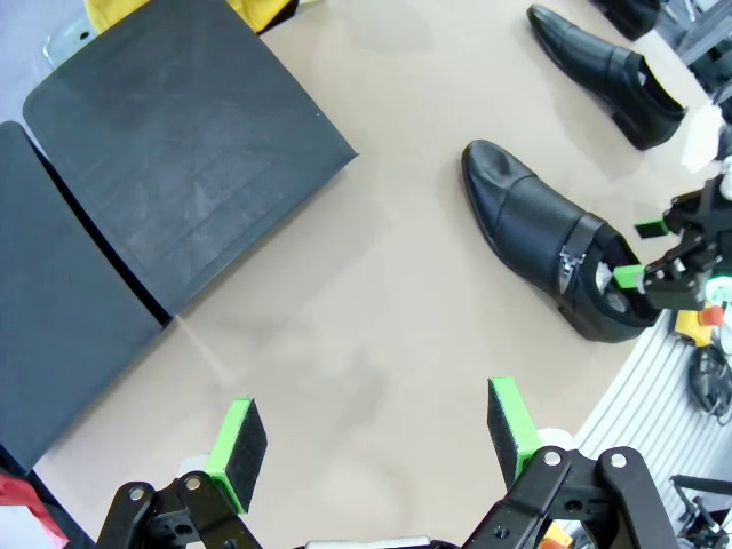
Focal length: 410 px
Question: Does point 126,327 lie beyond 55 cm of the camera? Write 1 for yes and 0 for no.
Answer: 0

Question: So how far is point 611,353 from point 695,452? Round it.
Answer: Measured in 3D, the distance from point 611,353 to point 695,452 is 47 cm.

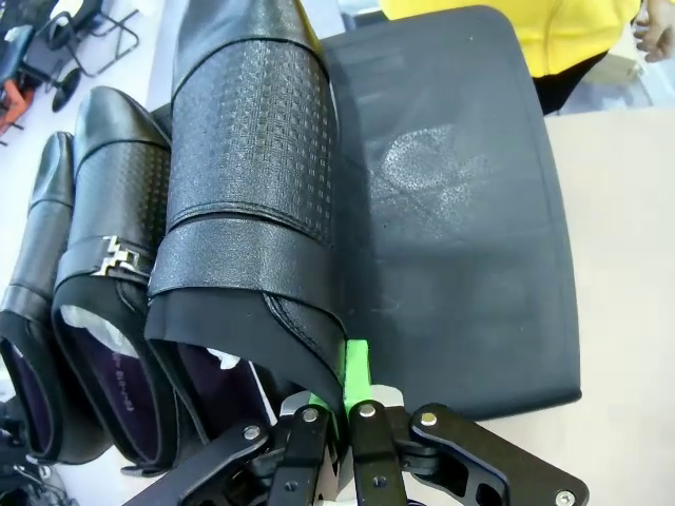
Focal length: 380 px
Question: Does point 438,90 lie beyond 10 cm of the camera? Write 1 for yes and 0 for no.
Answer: 1

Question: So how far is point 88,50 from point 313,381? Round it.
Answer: Measured in 3D, the distance from point 88,50 to point 313,381 is 305 cm.

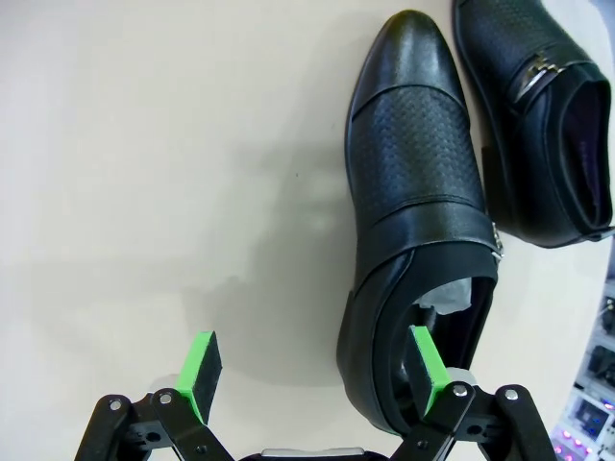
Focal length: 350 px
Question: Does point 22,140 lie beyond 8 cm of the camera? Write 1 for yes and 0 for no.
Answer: 1

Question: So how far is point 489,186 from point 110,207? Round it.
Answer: Measured in 3D, the distance from point 489,186 to point 110,207 is 28 cm.

